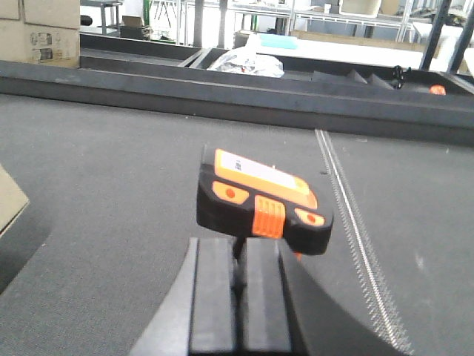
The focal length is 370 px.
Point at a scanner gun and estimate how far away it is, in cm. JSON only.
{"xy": [263, 204], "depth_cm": 23.7}
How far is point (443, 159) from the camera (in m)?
0.743
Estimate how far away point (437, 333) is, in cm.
36.7
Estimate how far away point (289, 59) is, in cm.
179.0
